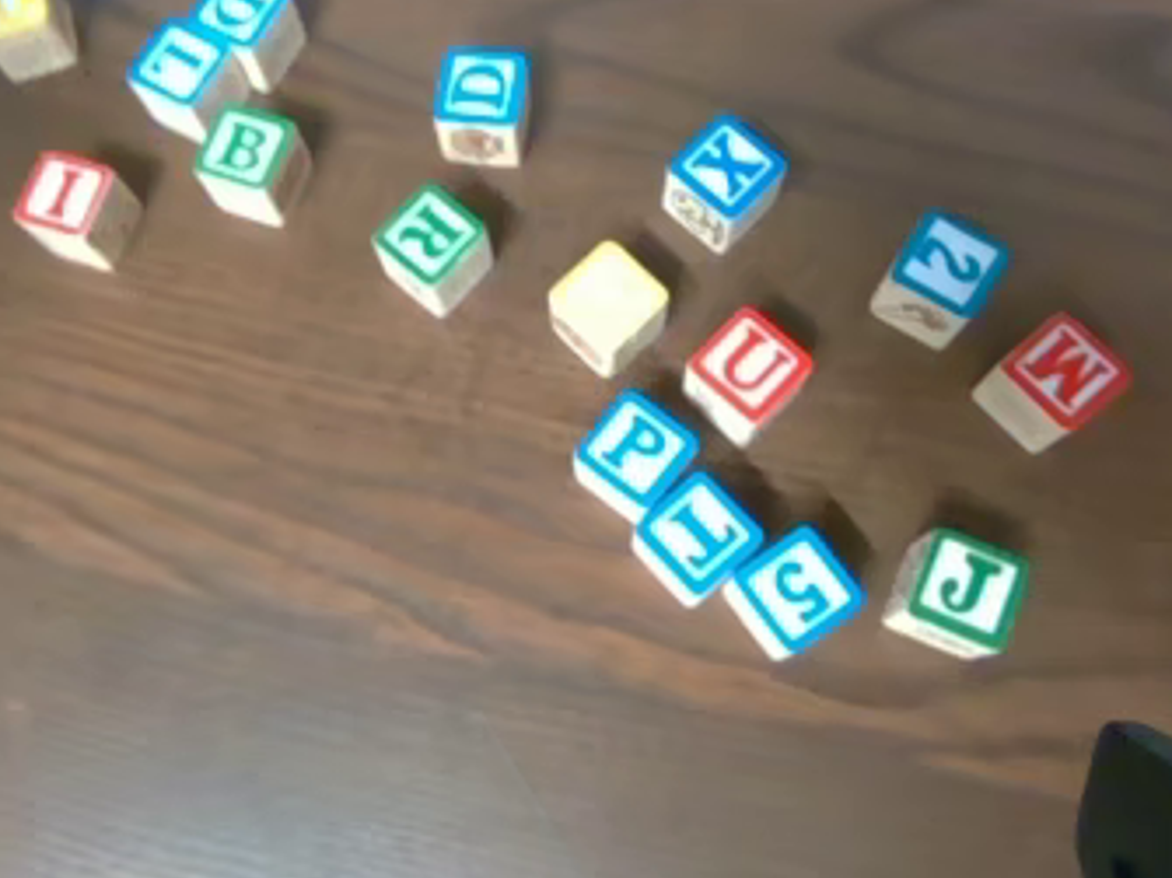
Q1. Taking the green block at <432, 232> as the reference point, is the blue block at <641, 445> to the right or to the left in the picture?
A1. right

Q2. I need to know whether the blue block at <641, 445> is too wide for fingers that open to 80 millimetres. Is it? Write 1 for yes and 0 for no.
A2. 0

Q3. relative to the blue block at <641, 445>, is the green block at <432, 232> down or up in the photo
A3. up

